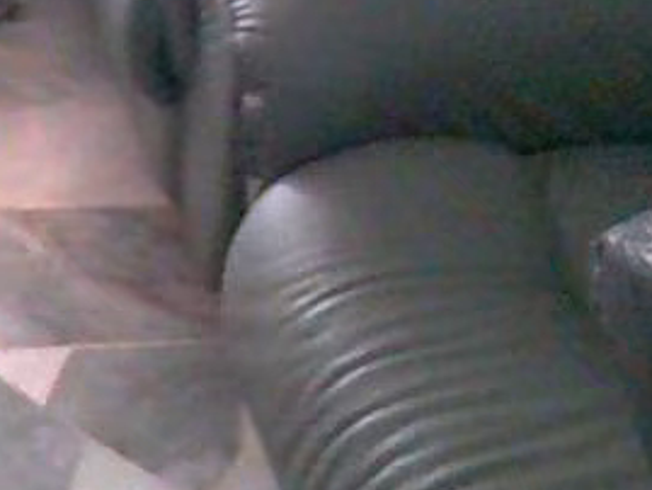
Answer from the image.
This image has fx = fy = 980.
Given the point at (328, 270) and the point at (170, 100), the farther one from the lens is the point at (170, 100).
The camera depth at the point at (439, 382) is 0.59m.
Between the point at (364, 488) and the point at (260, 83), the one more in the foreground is the point at (364, 488).
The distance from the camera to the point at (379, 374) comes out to 0.60m.
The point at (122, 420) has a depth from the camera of 1.15m.
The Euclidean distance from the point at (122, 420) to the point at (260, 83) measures 0.56m.
